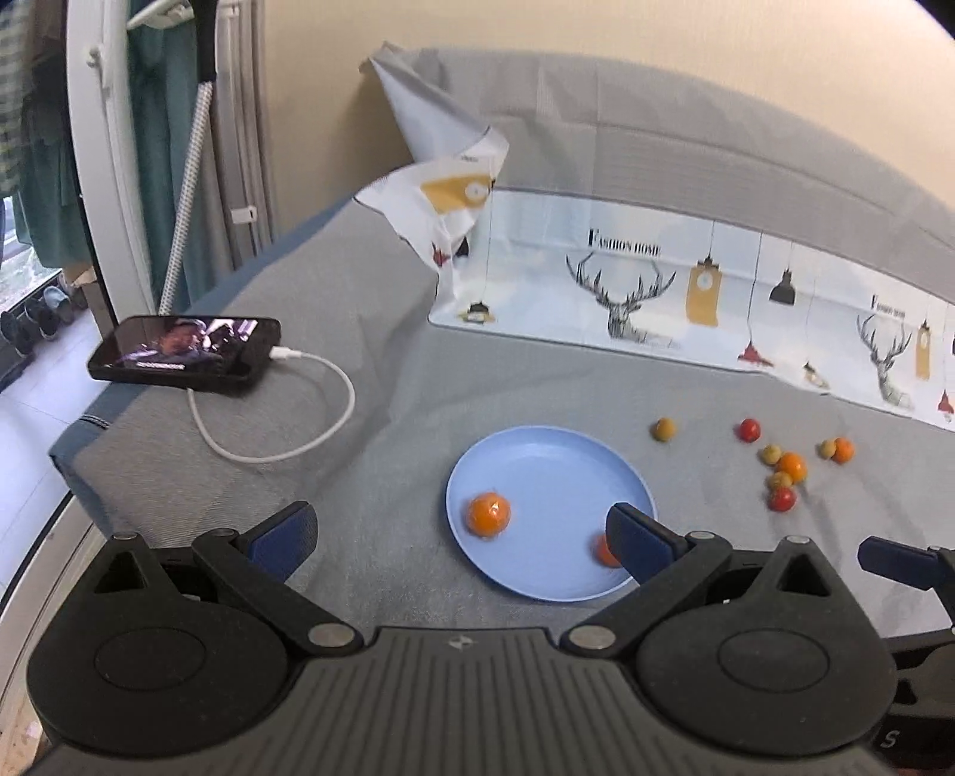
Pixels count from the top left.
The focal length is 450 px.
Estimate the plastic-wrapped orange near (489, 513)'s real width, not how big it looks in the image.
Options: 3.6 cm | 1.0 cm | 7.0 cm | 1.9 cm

3.6 cm

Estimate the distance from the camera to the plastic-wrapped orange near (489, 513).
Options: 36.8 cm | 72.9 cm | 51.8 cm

36.8 cm

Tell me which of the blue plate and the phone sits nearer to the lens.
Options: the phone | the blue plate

the phone

